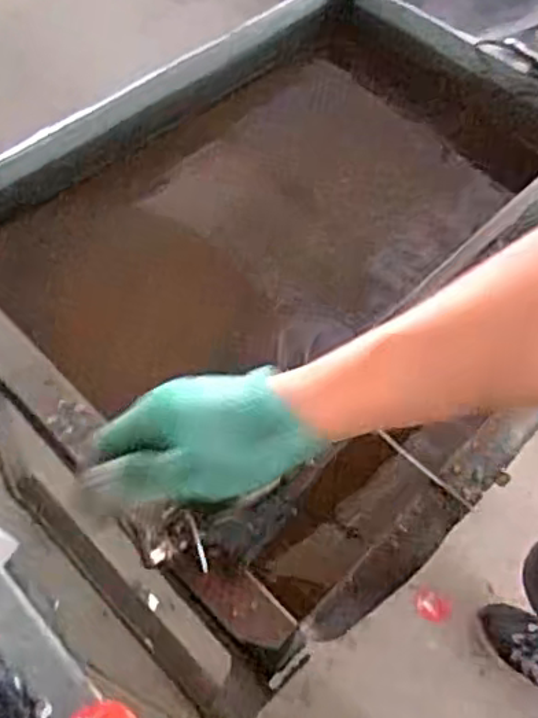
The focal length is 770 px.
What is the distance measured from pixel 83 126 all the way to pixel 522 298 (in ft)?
2.234

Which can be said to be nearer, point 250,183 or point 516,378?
point 516,378

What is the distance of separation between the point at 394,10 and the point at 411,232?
30.6cm

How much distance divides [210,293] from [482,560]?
0.769m

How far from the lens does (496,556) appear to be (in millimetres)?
1491

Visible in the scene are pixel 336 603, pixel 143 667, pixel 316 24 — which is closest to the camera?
pixel 336 603

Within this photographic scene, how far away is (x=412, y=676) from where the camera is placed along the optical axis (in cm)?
130.4

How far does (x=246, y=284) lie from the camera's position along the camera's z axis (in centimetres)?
113.1

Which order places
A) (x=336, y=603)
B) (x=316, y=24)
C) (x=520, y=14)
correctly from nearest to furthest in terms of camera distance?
(x=336, y=603)
(x=316, y=24)
(x=520, y=14)

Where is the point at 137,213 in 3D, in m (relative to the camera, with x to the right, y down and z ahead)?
(-0.177, -0.197, 1.010)

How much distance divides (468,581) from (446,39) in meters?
0.974

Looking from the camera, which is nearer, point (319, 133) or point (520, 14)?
point (319, 133)

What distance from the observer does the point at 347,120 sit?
105.4 cm

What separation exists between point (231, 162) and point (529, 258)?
0.701m

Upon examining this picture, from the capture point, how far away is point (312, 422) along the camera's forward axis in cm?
44.1

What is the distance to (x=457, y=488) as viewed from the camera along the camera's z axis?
67.2 cm

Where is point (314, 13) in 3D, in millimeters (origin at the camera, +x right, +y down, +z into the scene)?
(62, -472, 1021)

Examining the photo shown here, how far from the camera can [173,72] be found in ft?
3.105

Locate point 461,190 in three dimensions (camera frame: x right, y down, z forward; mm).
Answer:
(265, -236, 1072)

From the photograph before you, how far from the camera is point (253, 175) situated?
1.062 meters

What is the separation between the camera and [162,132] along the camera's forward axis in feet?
3.232

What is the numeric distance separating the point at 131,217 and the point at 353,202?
322 millimetres
